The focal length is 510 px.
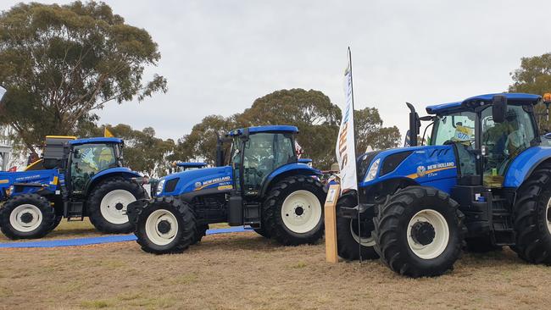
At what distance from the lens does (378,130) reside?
142ft

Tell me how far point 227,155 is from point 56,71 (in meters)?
20.3

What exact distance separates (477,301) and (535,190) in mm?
2279

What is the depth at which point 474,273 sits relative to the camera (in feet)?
20.8

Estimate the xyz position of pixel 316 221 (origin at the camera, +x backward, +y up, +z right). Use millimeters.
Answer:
(-9906, -1294, 799)

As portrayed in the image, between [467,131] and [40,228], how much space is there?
9.93 m

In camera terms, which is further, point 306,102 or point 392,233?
point 306,102

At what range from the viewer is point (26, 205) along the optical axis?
12156 millimetres

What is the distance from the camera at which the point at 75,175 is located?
1305 centimetres

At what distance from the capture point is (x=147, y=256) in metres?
8.82

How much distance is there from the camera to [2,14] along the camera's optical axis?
27.4 metres

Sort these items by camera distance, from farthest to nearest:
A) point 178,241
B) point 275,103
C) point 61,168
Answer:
1. point 275,103
2. point 61,168
3. point 178,241

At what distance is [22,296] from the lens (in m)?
6.00

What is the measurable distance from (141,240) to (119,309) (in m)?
3.94

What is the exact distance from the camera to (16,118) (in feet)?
89.2

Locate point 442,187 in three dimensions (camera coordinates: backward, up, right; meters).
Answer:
(-6.92, -0.44, 2.27)

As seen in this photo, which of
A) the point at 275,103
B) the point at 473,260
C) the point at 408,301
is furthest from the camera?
the point at 275,103

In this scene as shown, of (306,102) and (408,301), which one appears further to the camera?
(306,102)

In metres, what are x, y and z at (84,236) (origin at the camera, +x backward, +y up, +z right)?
(-12.70, -2.04, -4.77)

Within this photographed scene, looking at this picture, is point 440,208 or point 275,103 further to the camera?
point 275,103

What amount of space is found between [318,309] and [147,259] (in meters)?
4.34

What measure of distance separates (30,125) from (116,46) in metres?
6.42

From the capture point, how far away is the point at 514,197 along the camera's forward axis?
6688 mm
